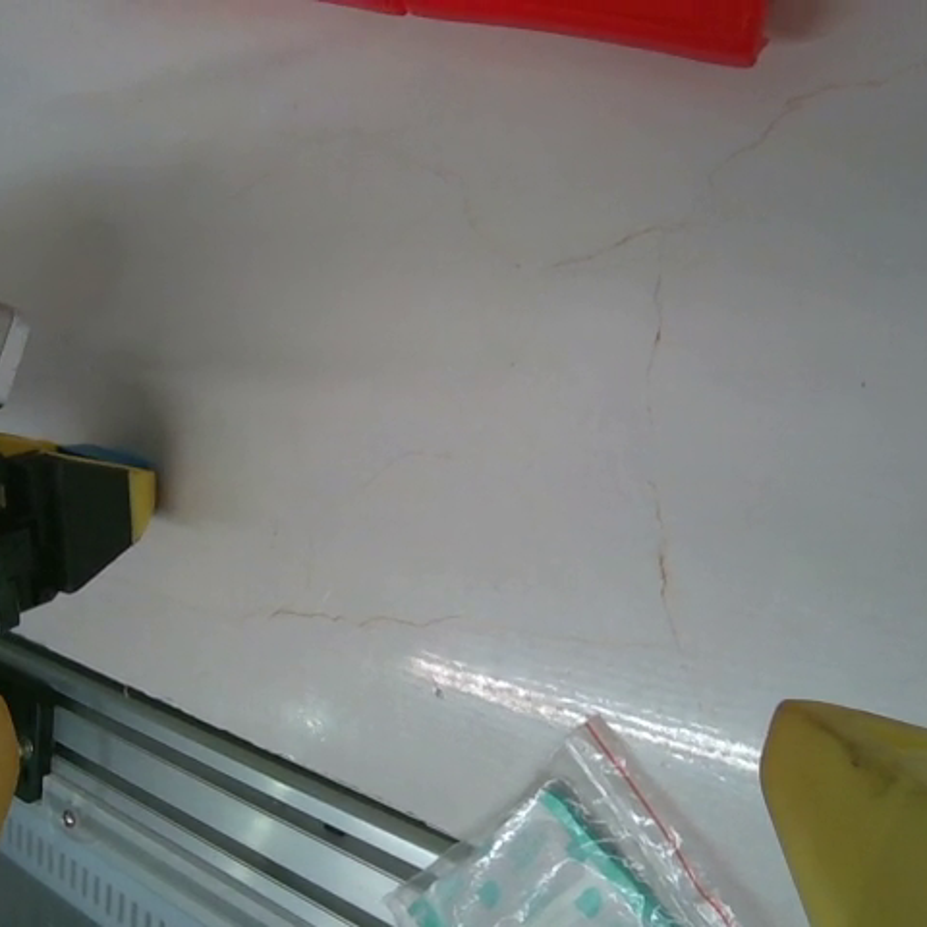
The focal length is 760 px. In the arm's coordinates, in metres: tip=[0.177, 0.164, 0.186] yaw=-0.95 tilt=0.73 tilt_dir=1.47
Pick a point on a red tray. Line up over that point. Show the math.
Red tray: pixel (711, 29)
Where the gripper would land: (697, 570)
Error right in the image ≈ 0.010 m
Error up in the image ≈ 0.153 m
Image right, in the arm's axes = (cos(yaw), sin(yaw)) = (cos(-0.95), sin(-0.95)) = (0.582, -0.813)
Image up, in the arm's axes = (-sin(yaw), cos(yaw)) = (0.813, 0.582)
Move = error right × image right + error up × image up = 0.010 × (0.582, -0.813) + 0.153 × (0.813, 0.582) = (0.130, 0.081) m
New position = tip + move = (0.177, 0.164) + (0.130, 0.081) = (0.307, 0.245) m
Distance to move = √(0.130² + 0.081²) = 0.153 m
Lined up before moving (within 0.02 m)? 0.153 ≥ 0.02, so no
